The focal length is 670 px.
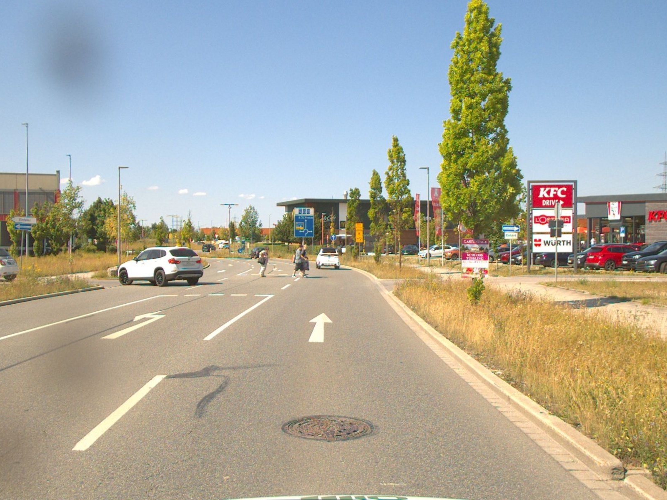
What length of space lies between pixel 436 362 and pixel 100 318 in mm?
8358

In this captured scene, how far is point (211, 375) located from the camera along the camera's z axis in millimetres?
7952

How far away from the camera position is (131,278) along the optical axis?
29.0 metres

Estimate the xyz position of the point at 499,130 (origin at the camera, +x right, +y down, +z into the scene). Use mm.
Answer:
(3846, -2651, 15671)

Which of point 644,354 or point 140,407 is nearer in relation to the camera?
point 140,407

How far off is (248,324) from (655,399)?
834 cm

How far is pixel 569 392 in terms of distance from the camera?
21.0 feet

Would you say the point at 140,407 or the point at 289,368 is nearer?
the point at 140,407

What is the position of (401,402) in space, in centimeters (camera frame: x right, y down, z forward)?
(68, 145, 673)

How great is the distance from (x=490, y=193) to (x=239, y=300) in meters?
7.97

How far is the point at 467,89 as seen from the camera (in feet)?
50.3

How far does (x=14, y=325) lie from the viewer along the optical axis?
44.5 feet

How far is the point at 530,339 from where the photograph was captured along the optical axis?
376 inches

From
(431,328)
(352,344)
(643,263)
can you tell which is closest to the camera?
(352,344)

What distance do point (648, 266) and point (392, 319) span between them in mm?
26331

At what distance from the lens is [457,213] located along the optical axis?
50.9 ft

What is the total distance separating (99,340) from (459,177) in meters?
8.39

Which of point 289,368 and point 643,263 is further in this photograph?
point 643,263

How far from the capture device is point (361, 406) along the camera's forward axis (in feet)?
20.9

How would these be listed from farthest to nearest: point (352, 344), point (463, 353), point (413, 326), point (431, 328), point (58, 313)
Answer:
point (58, 313), point (413, 326), point (431, 328), point (352, 344), point (463, 353)

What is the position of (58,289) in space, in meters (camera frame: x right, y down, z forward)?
(-9.63, 1.32, 23.37)

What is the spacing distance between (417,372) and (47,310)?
12.1m

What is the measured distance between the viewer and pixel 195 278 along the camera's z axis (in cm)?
2798
